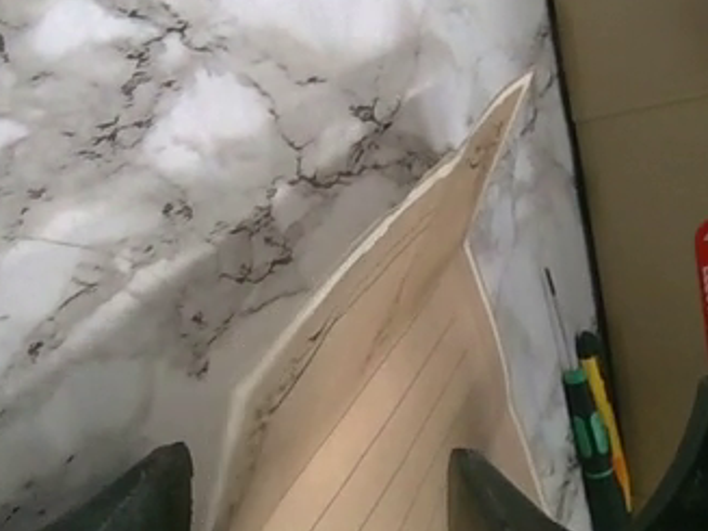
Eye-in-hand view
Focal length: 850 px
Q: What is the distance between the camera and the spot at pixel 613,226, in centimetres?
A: 42.9 centimetres
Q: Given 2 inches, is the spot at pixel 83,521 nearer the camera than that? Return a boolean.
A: False
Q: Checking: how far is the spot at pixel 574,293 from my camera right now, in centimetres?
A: 41.1 centimetres
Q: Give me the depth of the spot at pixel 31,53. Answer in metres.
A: 0.139 metres
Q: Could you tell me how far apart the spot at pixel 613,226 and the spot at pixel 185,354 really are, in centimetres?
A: 31.6 centimetres
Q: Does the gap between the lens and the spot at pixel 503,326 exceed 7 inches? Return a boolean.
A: True
